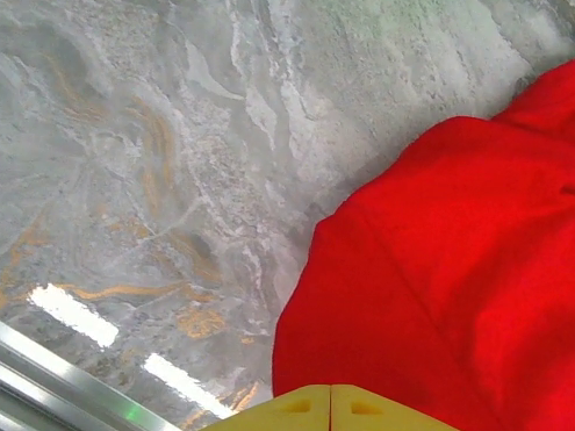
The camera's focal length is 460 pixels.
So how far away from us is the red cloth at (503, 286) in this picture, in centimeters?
23.9 cm
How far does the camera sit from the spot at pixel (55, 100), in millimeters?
224 mm
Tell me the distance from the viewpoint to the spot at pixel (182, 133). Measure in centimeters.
23.4 cm
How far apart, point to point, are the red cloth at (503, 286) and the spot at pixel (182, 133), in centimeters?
18.8 cm
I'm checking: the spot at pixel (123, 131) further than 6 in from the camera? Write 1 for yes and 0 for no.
1
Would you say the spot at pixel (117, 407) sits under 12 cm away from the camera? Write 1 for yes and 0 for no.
0
